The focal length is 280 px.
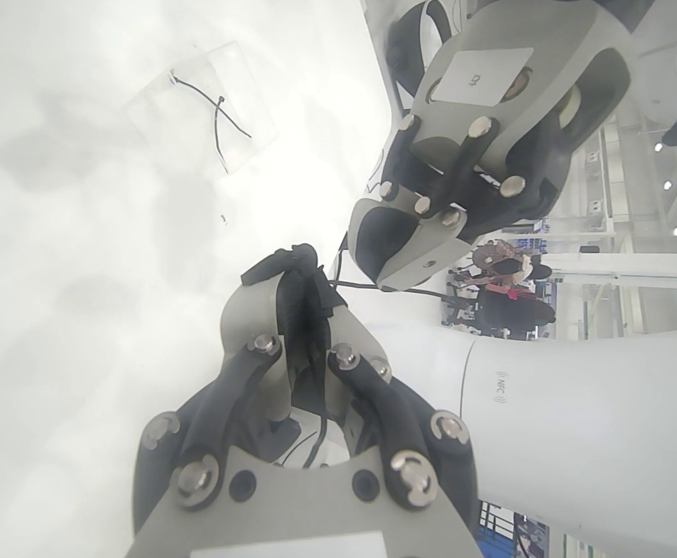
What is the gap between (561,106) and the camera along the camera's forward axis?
0.108 metres

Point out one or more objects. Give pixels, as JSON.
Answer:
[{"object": "clear sheet", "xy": [252, 76]}, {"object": "zip tie", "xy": [367, 284]}]

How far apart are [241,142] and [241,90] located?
5.8 cm

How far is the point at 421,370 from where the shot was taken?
1.361ft

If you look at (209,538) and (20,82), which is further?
(20,82)

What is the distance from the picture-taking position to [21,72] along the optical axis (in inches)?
6.87

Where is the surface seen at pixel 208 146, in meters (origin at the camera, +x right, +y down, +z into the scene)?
(-0.140, -0.141, 0.293)

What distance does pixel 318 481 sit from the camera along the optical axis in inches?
2.42

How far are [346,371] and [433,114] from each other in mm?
119

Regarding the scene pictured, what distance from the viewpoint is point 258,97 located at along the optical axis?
347 millimetres

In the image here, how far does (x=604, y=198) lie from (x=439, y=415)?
625.5 cm

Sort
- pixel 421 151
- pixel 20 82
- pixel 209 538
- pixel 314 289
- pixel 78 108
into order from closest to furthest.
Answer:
pixel 209 538 < pixel 314 289 < pixel 421 151 < pixel 20 82 < pixel 78 108

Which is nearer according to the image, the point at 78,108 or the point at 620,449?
the point at 78,108

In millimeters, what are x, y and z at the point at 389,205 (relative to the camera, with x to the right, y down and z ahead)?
(24, -36, 145)

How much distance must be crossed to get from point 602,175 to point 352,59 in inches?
231.32

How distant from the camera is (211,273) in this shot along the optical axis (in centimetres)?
30.3

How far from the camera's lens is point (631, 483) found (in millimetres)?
277

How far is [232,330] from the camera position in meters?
0.097
